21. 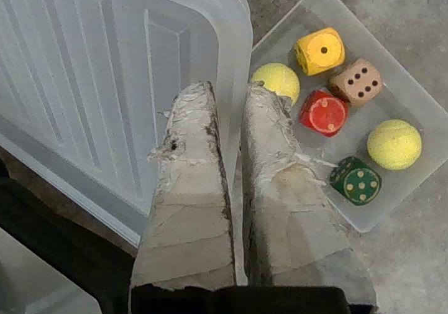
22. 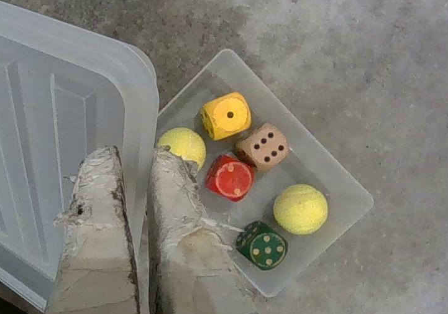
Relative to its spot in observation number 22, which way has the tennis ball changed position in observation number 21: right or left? right
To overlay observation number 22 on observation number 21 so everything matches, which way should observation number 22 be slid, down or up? up
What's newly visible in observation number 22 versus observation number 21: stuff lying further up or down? up
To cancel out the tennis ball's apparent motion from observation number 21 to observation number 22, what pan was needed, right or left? left
